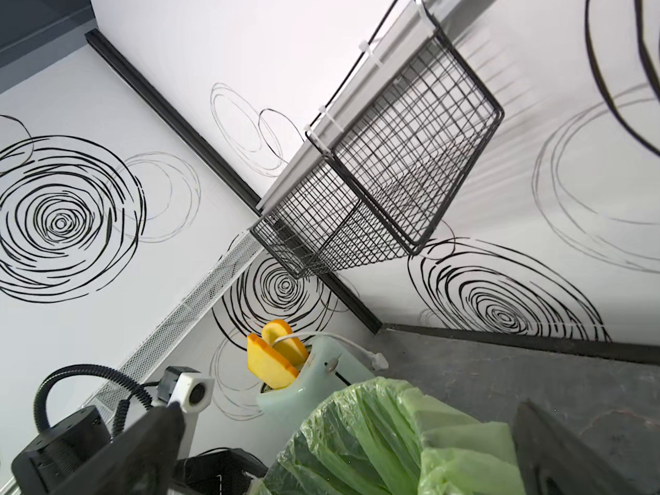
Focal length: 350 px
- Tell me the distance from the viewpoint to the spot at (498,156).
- 35.9 cm
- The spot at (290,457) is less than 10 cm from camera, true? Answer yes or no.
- No
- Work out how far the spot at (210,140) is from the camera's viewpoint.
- 83.6 cm
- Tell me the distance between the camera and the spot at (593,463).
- 7.2 cm
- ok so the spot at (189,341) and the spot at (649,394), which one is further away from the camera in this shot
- The spot at (189,341)
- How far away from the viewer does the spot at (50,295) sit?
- 72.8 cm
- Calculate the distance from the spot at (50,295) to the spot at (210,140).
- 43.3 cm
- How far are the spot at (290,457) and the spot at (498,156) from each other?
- 34.0 cm
